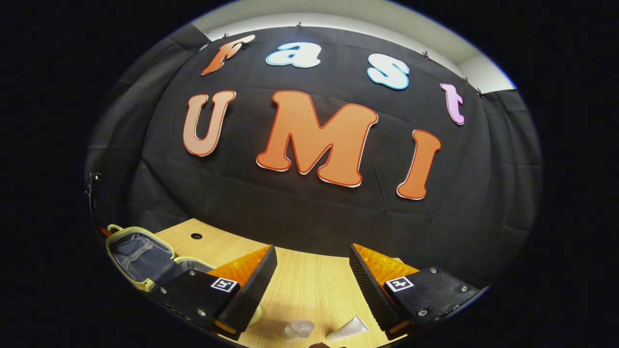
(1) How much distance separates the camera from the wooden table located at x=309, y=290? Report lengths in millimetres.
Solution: The wooden table located at x=309, y=290 sits about 382 millimetres away.
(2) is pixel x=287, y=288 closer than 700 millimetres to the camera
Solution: yes
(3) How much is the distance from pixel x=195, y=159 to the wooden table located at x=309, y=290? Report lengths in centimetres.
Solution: 70.5 centimetres
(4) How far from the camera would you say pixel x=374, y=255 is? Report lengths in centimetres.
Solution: Its depth is about 10.9 centimetres.
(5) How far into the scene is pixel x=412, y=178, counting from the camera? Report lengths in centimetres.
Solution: Looks like 50.0 centimetres.
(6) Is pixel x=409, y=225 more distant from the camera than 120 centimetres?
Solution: no
